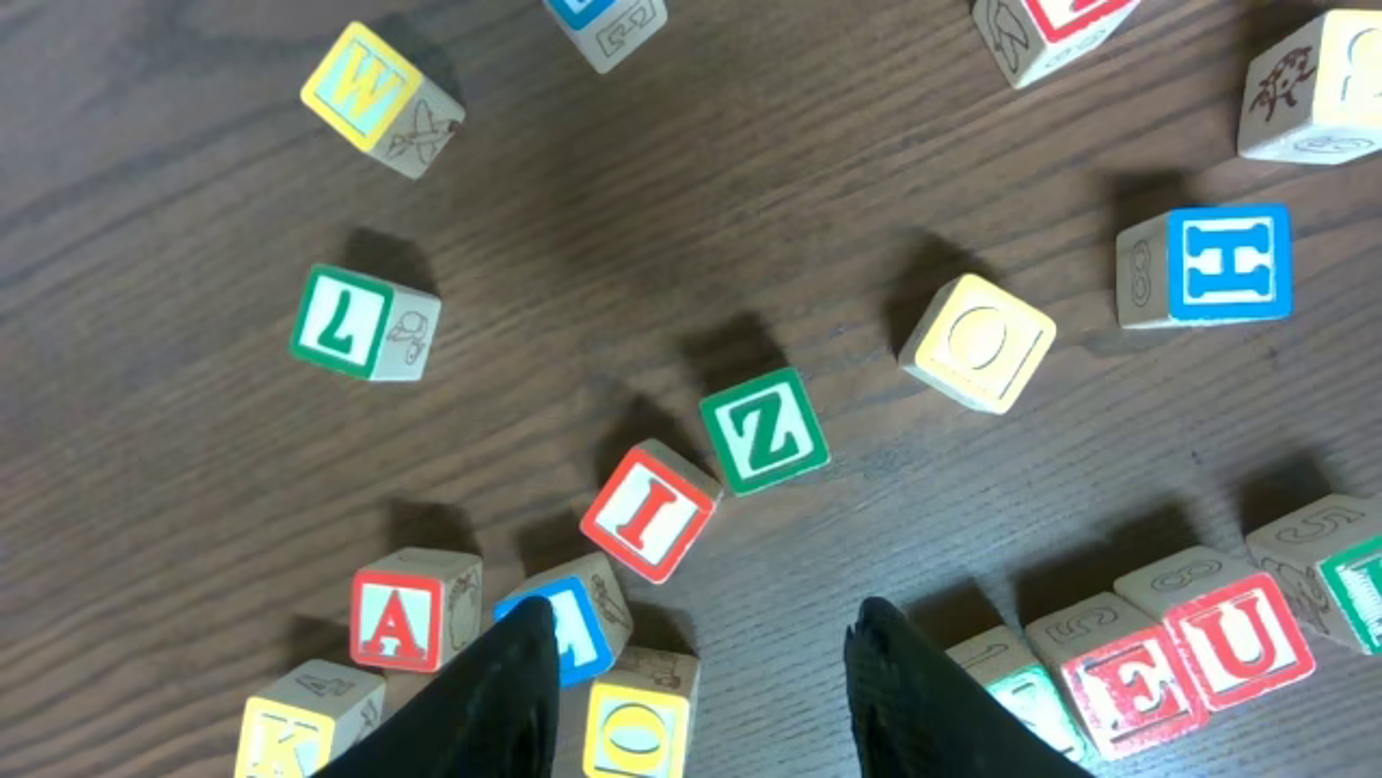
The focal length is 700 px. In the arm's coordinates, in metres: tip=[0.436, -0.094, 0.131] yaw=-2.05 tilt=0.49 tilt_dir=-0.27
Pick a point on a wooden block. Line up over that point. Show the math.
Wooden block: pixel (1216, 601)
Going straight down, the gripper lands at: (737, 502)
Gap right in the image ~ 0.131 m
Gap up in the image ~ -0.020 m
Image right, in the arm's axes = (cos(yaw), sin(yaw)) = (cos(-2.05), sin(-2.05)) = (-0.461, -0.887)
Image up, in the arm's axes = (-sin(yaw), cos(yaw)) = (0.887, -0.461)
Move = gap right * image right + gap up * image up = 0.131 * (-0.461, -0.887) + (-0.020) * (0.887, -0.461) = (-0.078, -0.107) m
Goal = tip + move = (0.436, -0.094) + (-0.078, -0.107) = (0.358, -0.201) m
Distance to move = sqrt((-0.078)**2 + (-0.107)**2) = 0.132 m
Lined up before moving (within 0.02 m)? 0.132 >= 0.02, so no
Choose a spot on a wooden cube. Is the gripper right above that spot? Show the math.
Wooden cube: pixel (981, 342)
Going straight down, the gripper lands at: (737, 502)
Gap right in the image ~ 0.069 m
Gap up in the image ~ 0.049 m
Image right, in the arm's axes = (cos(yaw), sin(yaw)) = (cos(-2.05), sin(-2.05)) = (-0.461, -0.887)
Image up, in the arm's axes = (-sin(yaw), cos(yaw)) = (0.887, -0.461)
Move = gap right * image right + gap up * image up = 0.069 * (-0.461, -0.887) + 0.049 * (0.887, -0.461) = (0.012, -0.084) m
Goal = tip + move = (0.436, -0.094) + (0.012, -0.084) = (0.448, -0.178) m
Distance to move = sqrt(0.012**2 + (-0.084)**2) = 0.085 m
Lined up (within 0.02 m)? 0.085 >= 0.02, so no
